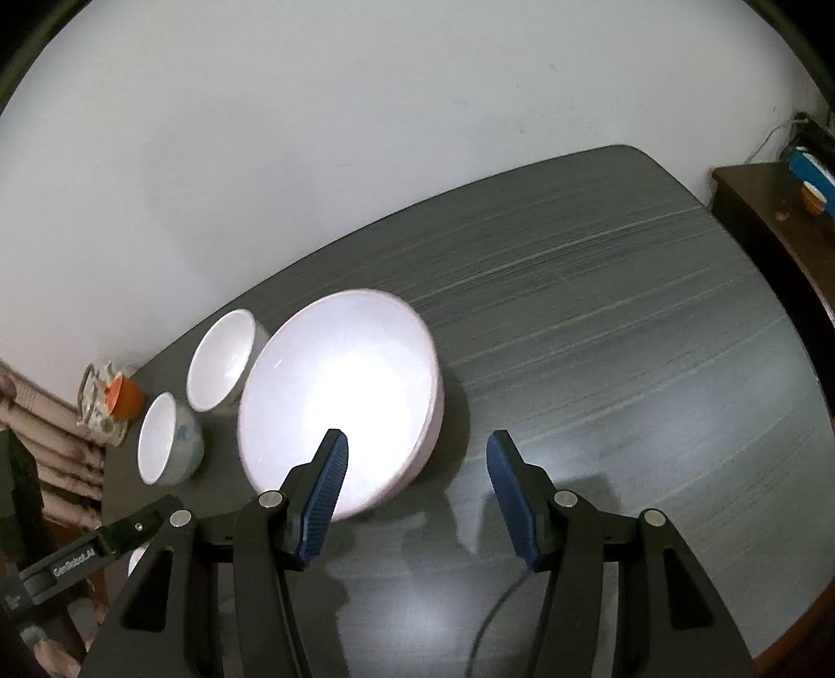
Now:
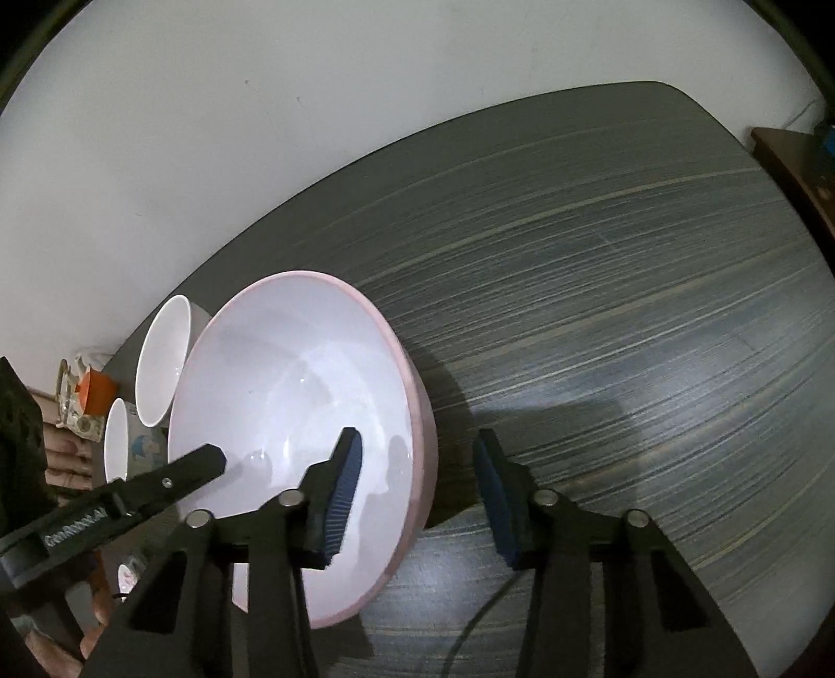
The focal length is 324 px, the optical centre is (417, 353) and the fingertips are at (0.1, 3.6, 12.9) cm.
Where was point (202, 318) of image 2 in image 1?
[264, 328]
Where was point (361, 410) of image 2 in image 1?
[396, 409]
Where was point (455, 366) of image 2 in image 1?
[461, 375]
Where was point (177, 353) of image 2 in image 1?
[232, 356]
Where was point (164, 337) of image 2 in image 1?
[219, 343]
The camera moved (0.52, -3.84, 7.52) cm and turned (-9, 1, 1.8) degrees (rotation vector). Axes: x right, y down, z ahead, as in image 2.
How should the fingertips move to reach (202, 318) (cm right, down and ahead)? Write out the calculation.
Same point in image 1: (264, 328)
Lens distortion: too large to triangulate
Depth ≈ 20.2 cm
Right of the camera ≈ -16.1 cm
Down from the camera ≈ -2.6 cm
From the fingertips = (right, down, depth) - fingertips = (-16.1, -2.6, 20.2) - (0.1, 3.6, 12.9) = (-16.2, -6.2, 7.3) cm
Between the fingers? no
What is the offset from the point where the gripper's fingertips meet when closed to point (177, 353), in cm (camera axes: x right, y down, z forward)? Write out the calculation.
Same point in image 1: (232, 356)
Lens distortion: too large to triangulate
Depth ≈ 24.9 cm
Right of the camera ≈ -23.2 cm
Down from the camera ≈ 0.1 cm
From the fingertips = (right, down, depth) - fingertips = (-23.2, 0.1, 24.9) - (0.1, 3.6, 12.9) = (-23.3, -3.5, 12.0) cm
Between the fingers? no
